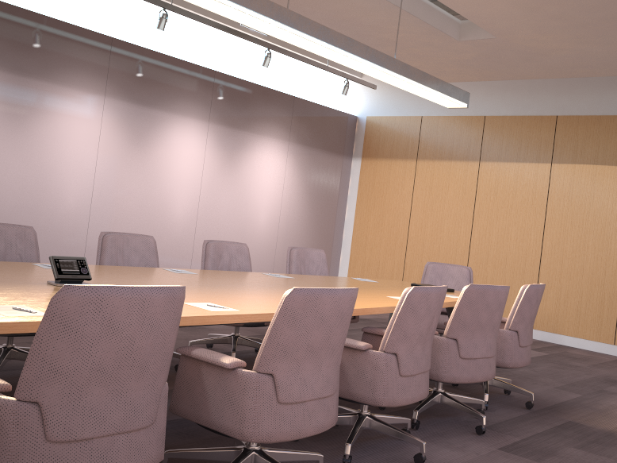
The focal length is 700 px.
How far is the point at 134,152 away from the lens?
28.0 ft

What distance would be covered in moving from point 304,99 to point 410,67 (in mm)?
5255

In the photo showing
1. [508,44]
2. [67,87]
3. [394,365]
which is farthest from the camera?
[67,87]

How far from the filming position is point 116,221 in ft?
27.7

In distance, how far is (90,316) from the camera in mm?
2121

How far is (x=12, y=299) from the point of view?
294 centimetres

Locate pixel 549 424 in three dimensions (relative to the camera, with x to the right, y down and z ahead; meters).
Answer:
(1.70, 1.35, 4.90)

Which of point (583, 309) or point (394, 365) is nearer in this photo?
point (394, 365)

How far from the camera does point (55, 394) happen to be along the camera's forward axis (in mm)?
2127

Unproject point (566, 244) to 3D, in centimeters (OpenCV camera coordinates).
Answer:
(342, 17, 917)

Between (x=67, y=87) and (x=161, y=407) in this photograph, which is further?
(x=67, y=87)

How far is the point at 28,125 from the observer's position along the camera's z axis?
7541mm

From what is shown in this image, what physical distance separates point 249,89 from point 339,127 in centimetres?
204

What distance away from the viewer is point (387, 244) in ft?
36.3

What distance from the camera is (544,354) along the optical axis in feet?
26.6

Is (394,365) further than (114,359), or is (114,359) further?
(394,365)

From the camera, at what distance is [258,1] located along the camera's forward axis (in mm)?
4250

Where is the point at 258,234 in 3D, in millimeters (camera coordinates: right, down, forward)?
(-723, 44, 10208)

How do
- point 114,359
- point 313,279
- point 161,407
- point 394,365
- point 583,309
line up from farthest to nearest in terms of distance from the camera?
point 583,309 → point 313,279 → point 394,365 → point 161,407 → point 114,359

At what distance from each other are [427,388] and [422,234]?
22.7 ft

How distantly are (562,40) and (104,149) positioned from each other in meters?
5.13

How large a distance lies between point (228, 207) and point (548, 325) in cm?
459

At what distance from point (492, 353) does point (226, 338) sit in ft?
7.65
